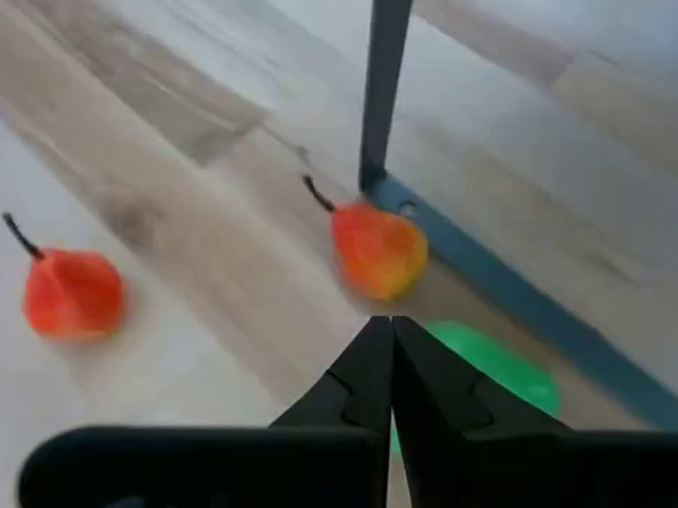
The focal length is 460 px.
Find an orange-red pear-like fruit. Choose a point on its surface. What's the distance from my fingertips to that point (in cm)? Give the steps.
Where the fingertips would meet: pixel (393, 333), depth: about 10.9 cm
Orange-red pear-like fruit: pixel (380, 240), depth: about 15.5 cm
Ahead = object depth - fingertip depth = 15.5 - 10.9 = 4.6 cm
Right of the fingertips: about 0.0 cm
Down from the fingertips: about -2.4 cm
Straight-line distance = sqrt(ahead^2 + right^2 + down^2) = sqrt(4.6^2 + 0.0^2 + (-2.4)^2) = 5.2 cm
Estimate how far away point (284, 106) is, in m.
0.21
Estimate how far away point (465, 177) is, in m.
0.19
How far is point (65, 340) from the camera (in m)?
0.17
